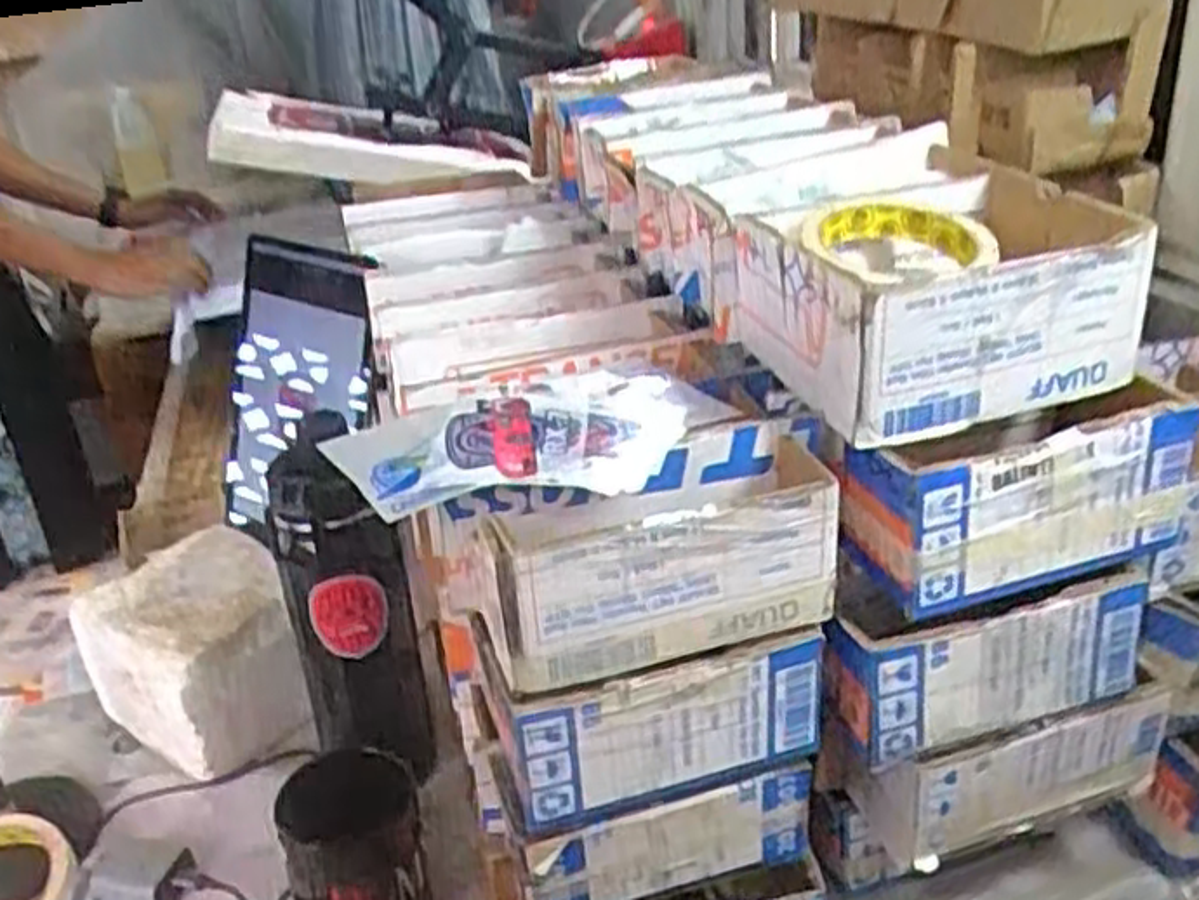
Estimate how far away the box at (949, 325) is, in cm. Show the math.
Edges: (739, 340), (1159, 233)
Physical span ≈ 21.8 cm
Span in the image = √((1159 − 739)² + (340 − 233)²) = 433 px
Focal length ≈ 1110 px
Distance = focal length × physical span ÷ span in the image = 1110 × 21.8 ÷ 433 = 55.9 cm
